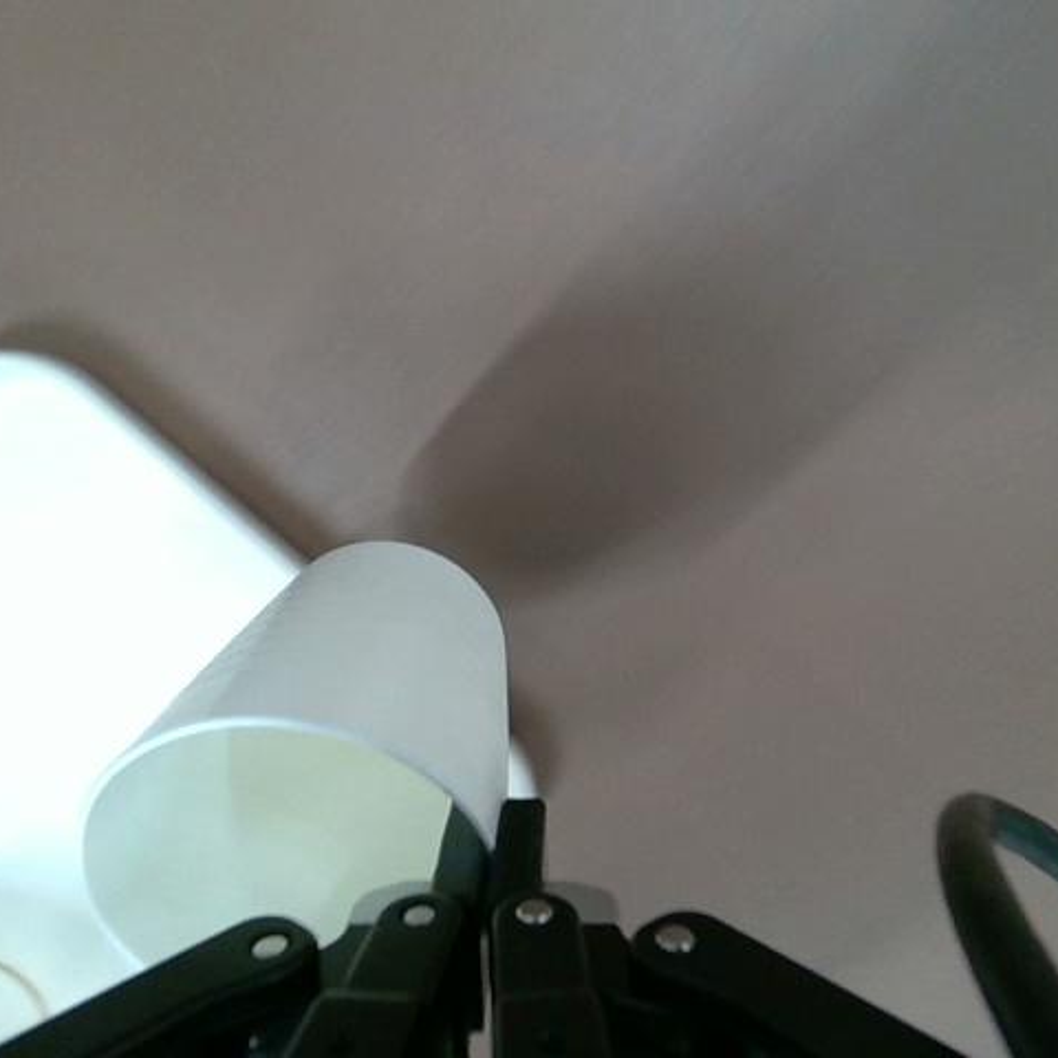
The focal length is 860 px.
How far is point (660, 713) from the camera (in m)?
0.27
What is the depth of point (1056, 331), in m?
0.21
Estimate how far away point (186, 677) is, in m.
0.27
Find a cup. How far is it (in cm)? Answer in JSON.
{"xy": [296, 783], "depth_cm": 18.7}
